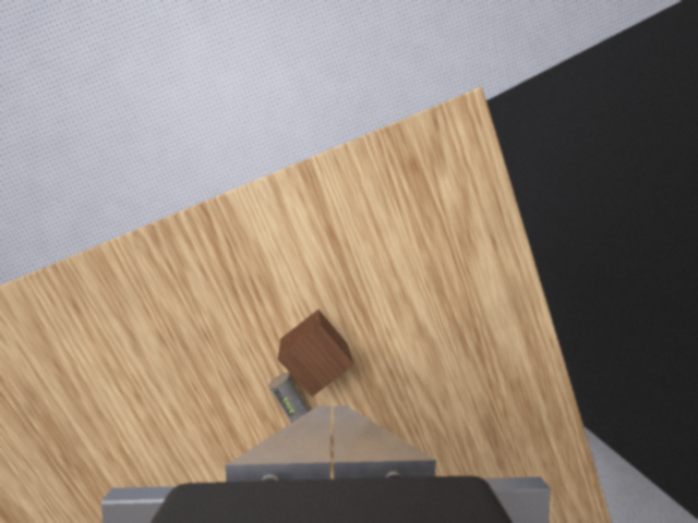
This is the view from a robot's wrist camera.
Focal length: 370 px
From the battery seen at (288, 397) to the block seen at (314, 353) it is 5.9 cm.
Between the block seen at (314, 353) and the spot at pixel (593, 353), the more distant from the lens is the spot at pixel (593, 353).
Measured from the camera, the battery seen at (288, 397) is 31.8 cm away.
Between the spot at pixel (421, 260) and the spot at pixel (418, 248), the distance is 1.2 cm.
